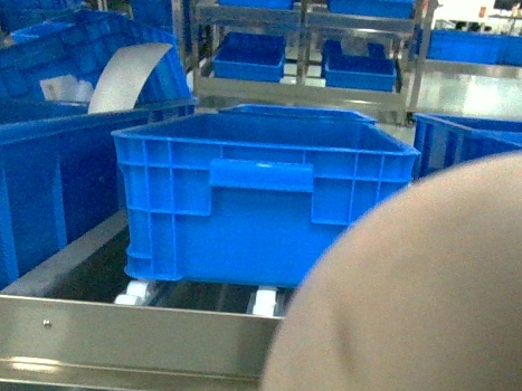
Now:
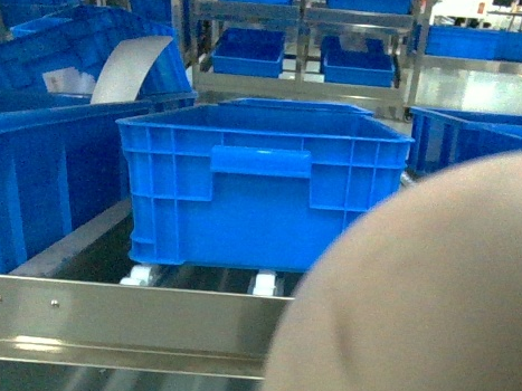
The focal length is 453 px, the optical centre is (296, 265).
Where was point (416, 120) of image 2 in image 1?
[419, 126]
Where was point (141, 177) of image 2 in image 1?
[137, 190]
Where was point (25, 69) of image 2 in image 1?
[22, 77]
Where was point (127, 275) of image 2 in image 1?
[123, 291]
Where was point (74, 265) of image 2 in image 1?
[67, 281]
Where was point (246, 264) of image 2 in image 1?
[246, 279]
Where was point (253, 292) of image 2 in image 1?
[252, 309]
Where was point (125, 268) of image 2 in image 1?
[121, 284]
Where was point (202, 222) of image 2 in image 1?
[201, 237]
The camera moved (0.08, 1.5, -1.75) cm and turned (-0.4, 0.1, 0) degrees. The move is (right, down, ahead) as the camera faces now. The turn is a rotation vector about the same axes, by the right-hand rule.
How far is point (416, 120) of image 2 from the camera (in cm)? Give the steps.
In image 1: (419, 126)
Lens distortion: small
Without the rotation = (419, 126) rotated by (0.4, -0.1, 0) degrees = (418, 123)
Parallax in y = 123 - 120 = 3 px, too small to triangulate
Estimated depth ≈ 113.9 cm
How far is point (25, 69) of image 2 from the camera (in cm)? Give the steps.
In image 1: (22, 77)
Lens distortion: small
Without the rotation = (22, 77) rotated by (0.4, -0.1, 0) degrees = (20, 73)
Parallax in x = 20 - 25 = -5 px, too small to triangulate
Estimated depth ≈ 90.3 cm
